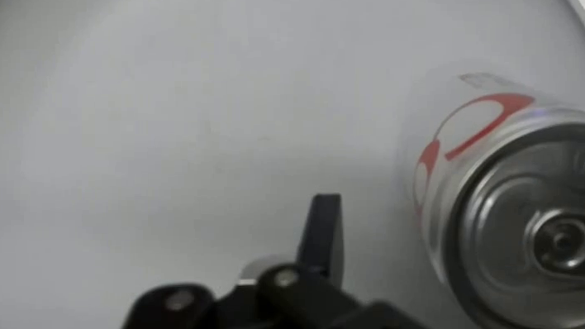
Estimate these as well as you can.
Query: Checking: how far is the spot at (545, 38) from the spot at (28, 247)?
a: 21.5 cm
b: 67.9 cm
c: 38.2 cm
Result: a
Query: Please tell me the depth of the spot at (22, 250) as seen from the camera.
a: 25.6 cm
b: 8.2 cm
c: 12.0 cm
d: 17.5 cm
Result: a
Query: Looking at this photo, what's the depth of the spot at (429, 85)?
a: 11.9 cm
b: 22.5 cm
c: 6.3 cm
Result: b
